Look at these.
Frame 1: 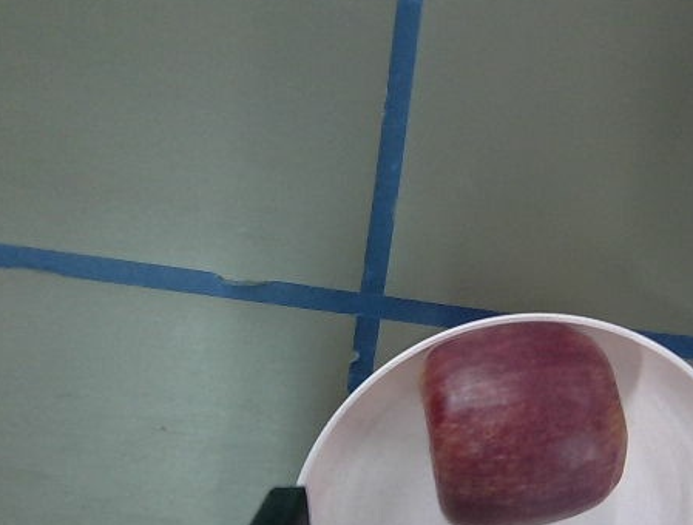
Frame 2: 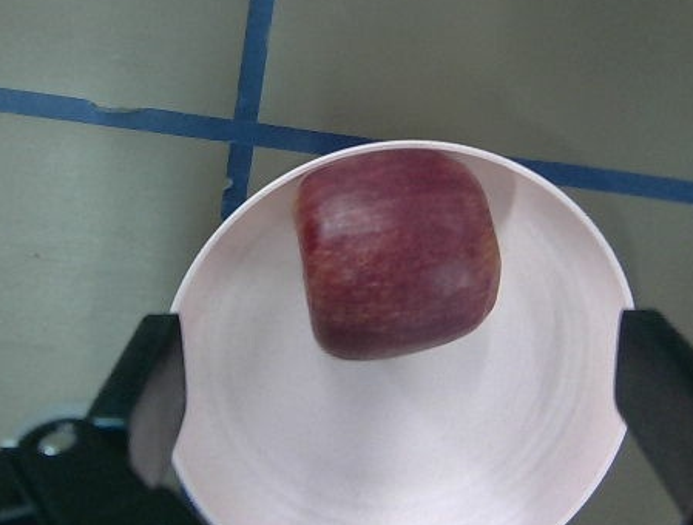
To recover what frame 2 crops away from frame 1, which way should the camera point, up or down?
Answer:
up
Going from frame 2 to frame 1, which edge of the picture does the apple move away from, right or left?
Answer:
left
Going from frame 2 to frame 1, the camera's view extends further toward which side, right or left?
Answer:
left
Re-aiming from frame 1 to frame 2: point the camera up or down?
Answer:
down
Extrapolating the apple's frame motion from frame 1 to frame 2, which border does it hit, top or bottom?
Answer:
top
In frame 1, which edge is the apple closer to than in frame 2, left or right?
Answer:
right
